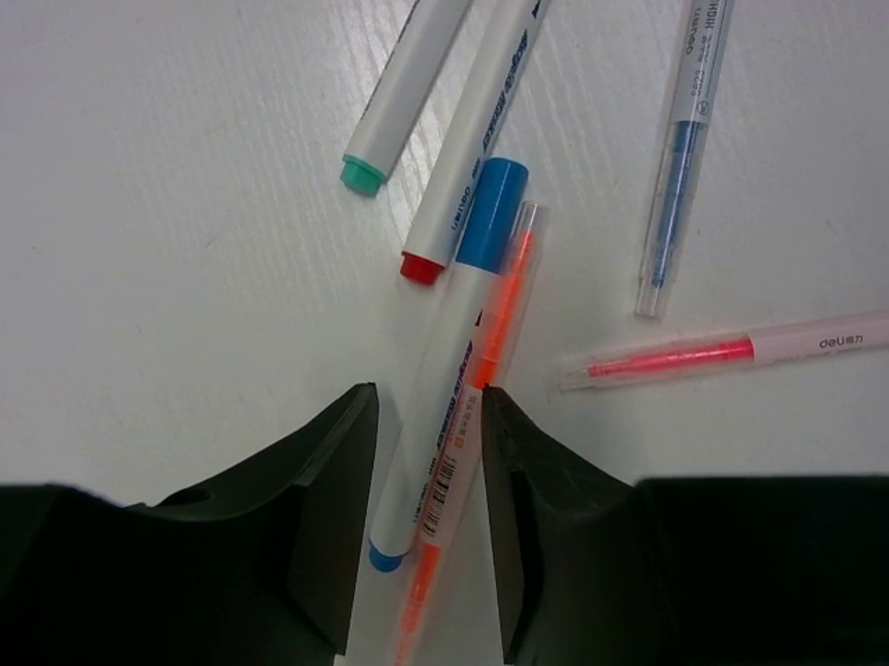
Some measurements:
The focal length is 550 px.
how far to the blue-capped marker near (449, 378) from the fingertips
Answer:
1.1 cm
